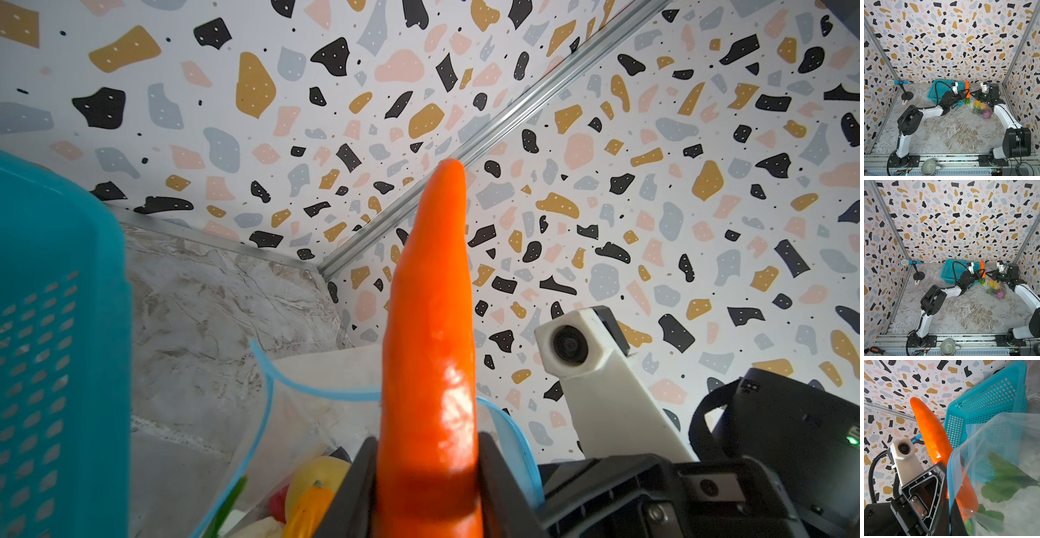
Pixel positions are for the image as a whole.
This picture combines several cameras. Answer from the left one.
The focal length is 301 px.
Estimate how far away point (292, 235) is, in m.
0.540
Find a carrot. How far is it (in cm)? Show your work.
Position in the image: (430, 316)
Edge pixels: (382, 348), (474, 348)
Apparent span = 474 - 382 = 92 px
True span ≈ 2.4 cm
Depth = focal length · true span / apparent span = 301 · 2.4 / 92 = 7.9 cm
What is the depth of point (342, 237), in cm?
62.6
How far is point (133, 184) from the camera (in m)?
0.333
